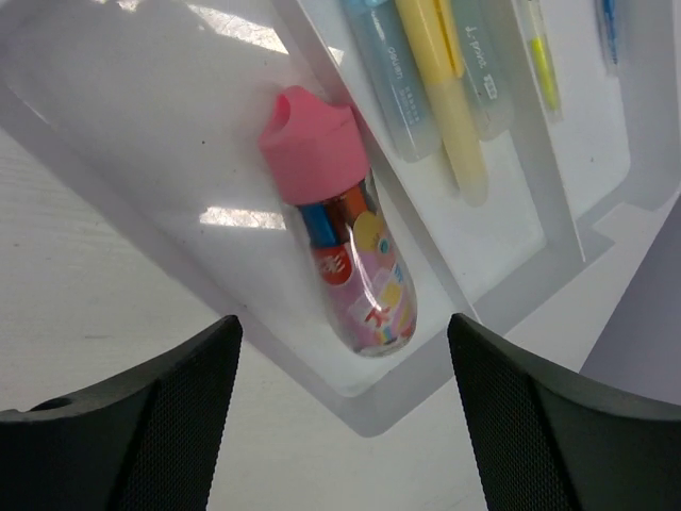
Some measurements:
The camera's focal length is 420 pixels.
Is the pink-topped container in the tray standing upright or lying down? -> Lying down
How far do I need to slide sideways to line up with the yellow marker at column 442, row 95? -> Right by 4.4 cm
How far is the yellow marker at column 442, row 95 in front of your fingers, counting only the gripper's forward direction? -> About 9.9 cm
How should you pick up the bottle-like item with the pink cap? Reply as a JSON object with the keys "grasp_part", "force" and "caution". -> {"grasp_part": "the clear body, across its narrow width", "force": "gentle", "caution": "avoid hitting the tray walls and don't pull on the cap"}
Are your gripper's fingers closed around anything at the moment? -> No, they're open and empty
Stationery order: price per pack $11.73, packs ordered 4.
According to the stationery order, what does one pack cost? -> One pack costs $11.73.
